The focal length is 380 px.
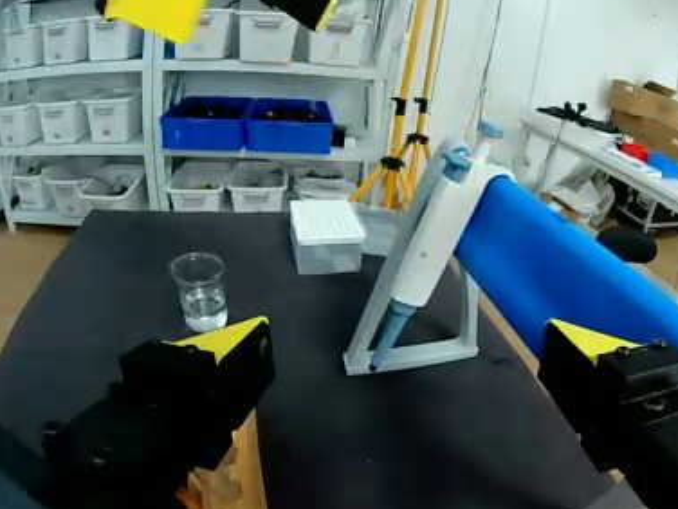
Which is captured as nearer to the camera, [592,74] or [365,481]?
[365,481]

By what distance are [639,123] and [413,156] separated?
2.066 meters

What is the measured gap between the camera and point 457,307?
0.535 metres

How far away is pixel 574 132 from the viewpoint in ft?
5.731

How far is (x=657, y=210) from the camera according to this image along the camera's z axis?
7.472 ft

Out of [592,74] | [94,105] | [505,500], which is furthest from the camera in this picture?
[592,74]

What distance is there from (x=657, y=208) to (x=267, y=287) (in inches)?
125.11

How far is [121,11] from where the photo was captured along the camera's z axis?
0.100 metres

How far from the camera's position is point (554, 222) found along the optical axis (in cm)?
18.9

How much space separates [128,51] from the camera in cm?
148.0

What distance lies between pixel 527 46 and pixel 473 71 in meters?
0.496

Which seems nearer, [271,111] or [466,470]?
[466,470]

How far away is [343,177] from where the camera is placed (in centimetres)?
235.7

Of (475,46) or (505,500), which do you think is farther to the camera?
(475,46)

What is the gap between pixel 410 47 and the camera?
4.971ft

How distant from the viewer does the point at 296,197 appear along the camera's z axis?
2.000 m

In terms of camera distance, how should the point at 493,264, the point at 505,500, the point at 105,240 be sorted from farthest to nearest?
the point at 105,240, the point at 505,500, the point at 493,264

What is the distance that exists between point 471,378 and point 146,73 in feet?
5.952

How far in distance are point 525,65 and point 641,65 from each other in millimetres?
1381

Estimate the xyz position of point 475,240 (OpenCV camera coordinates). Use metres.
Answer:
(0.092, -0.008, 0.248)

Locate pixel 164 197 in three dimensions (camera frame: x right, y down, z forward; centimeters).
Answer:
(-92.9, -26.0, 185.0)

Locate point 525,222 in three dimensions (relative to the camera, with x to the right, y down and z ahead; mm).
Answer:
(110, -17, 206)

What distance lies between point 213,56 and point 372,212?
1.296 m
